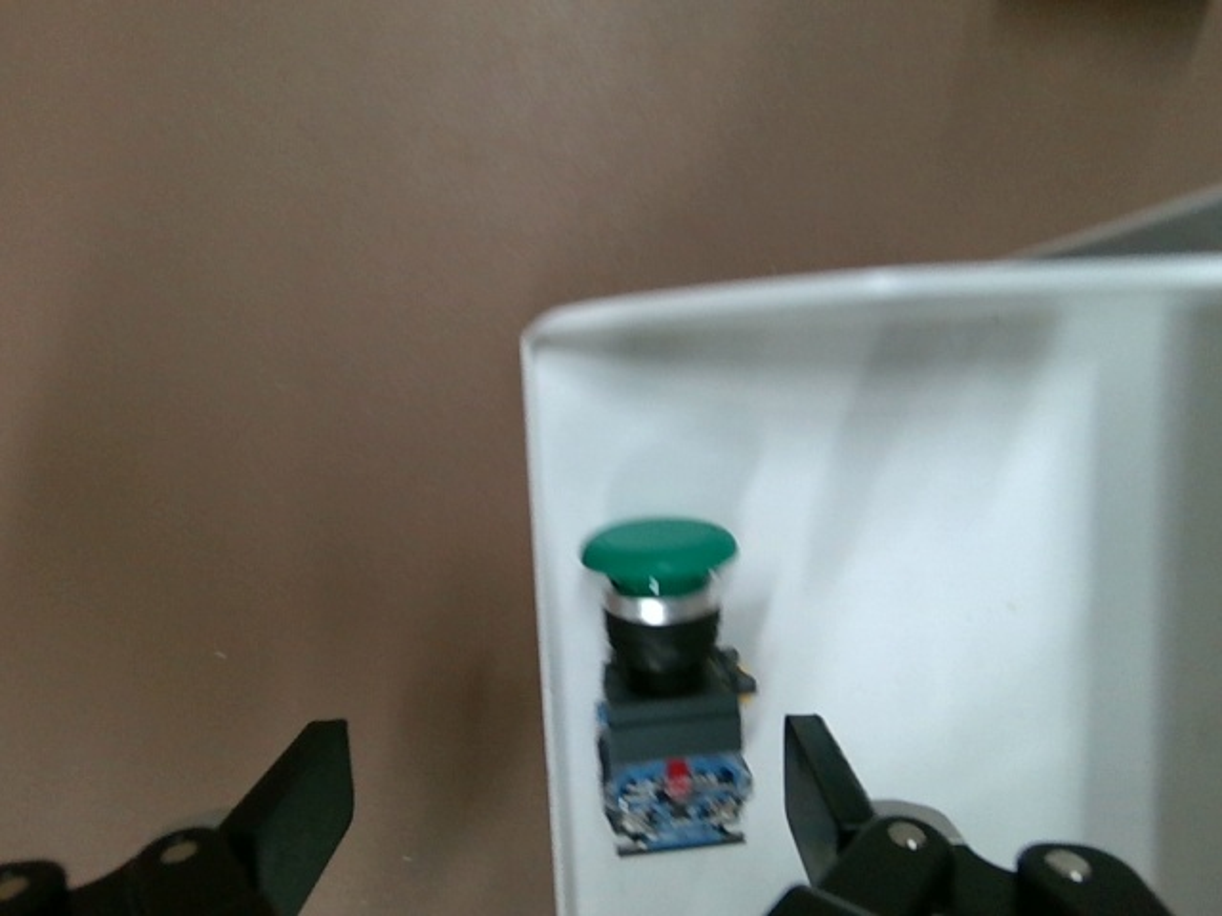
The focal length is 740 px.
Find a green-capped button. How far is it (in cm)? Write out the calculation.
Location: (659, 558)
Edges: (581, 557), (730, 557)
Size in pixels = 730 − 581 = 149 px
True size ≈ 4.7 cm
Depth = focal length × true size ÷ size in pixels = 740 × 4.7 ÷ 149 = 23.3 cm
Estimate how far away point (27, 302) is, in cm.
25.8
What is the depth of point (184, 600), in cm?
27.3
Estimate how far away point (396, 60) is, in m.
0.257
